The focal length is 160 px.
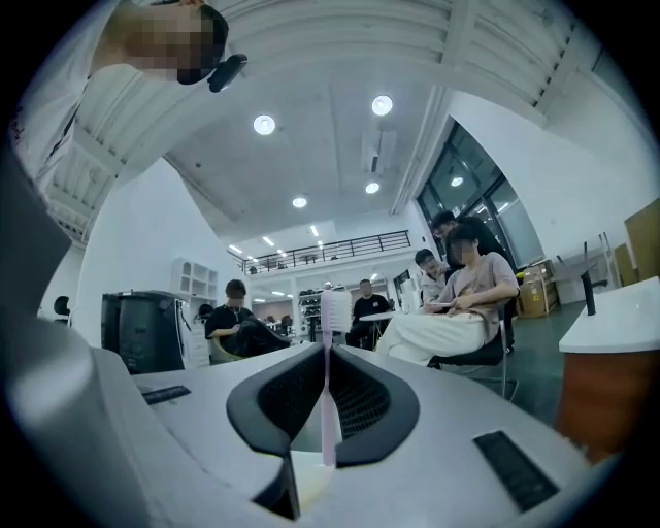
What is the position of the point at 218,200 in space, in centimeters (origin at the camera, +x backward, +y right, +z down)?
(-533.4, -464.7, -255.8)

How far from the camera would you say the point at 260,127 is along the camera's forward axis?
9.419 ft

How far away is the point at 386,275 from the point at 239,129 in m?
7.599

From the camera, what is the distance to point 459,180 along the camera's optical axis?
322.8 centimetres

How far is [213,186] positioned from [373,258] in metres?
6.737

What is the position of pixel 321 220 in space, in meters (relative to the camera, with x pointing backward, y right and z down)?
(-6.907, -0.439, -1.930)

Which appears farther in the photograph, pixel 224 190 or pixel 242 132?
pixel 224 190

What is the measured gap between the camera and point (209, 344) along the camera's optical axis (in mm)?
2097

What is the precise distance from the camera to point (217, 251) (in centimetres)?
318.2

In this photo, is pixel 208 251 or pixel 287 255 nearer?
pixel 208 251

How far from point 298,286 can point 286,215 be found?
10.437 feet

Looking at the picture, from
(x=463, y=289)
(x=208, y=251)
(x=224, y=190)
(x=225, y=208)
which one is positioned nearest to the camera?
(x=463, y=289)

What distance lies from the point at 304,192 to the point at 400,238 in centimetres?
434.1

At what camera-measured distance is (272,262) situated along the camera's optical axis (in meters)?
6.709

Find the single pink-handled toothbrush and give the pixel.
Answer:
(334, 309)

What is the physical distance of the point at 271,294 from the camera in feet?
21.297

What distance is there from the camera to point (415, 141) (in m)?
3.777

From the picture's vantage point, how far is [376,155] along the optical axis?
3.847 m
